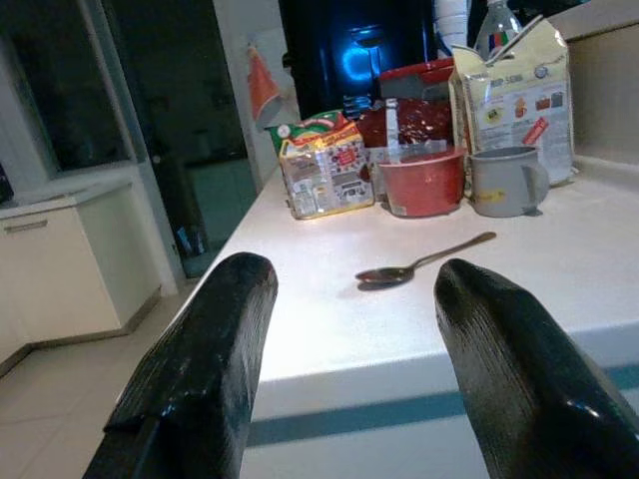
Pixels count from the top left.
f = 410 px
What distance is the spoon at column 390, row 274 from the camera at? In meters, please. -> 0.409 meters.
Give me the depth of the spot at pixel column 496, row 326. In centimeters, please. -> 7.1 centimeters.
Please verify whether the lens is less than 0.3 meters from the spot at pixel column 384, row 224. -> No.
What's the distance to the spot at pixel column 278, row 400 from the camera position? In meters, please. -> 0.295 meters.
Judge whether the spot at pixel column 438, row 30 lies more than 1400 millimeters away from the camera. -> No.
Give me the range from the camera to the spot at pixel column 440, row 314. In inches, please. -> 4.1 inches.
